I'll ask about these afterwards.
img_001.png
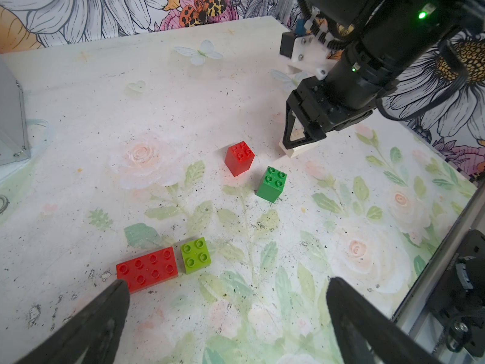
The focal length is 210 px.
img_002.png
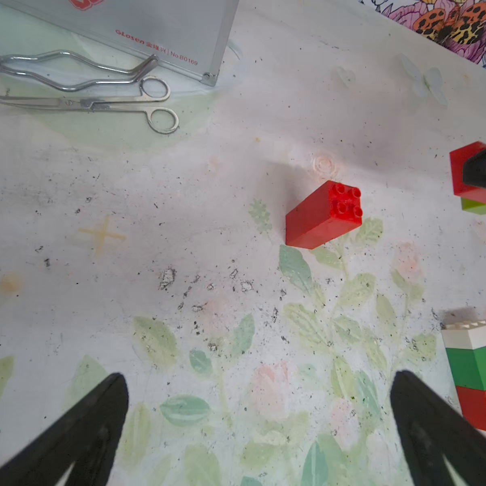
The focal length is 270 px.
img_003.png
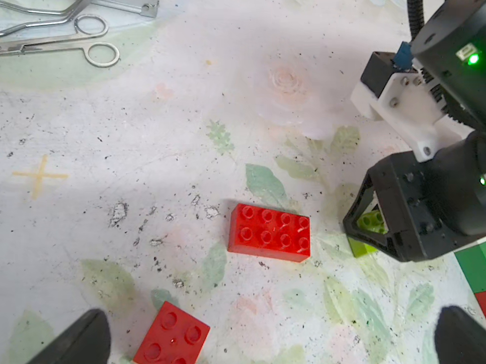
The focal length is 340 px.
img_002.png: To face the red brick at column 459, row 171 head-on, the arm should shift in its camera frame up.
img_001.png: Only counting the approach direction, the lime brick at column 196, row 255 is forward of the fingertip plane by 12 centimetres.
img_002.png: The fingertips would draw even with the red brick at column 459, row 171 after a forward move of 13 centimetres.
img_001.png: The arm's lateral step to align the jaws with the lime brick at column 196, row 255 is 4 centimetres to the left.
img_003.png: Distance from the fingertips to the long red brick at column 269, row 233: 17 centimetres.
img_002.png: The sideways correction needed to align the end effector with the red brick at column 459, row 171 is 14 centimetres to the right.
